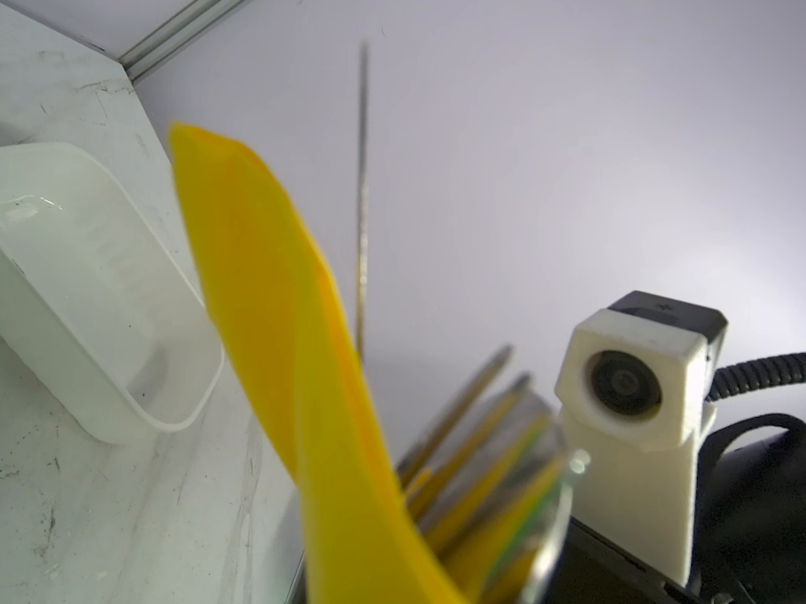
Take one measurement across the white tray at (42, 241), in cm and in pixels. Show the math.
Real size ≈ 16.0 cm
Edge pixels: (14, 349), (150, 229)
Size in pixels = √((150 - 14)² + (349 - 229)²) = 181 px
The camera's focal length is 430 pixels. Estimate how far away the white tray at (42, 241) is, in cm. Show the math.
Depth = focal length × real size / size in pixels = 430 × 16.0 / 181 = 38.0 cm
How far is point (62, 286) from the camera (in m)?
0.393
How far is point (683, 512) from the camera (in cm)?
13.1
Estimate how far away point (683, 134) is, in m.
0.623
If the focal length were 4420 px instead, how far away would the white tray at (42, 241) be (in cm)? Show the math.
Depth = focal length × real size / size in pixels = 4420 × 16.0 / 181 = 390.7 cm
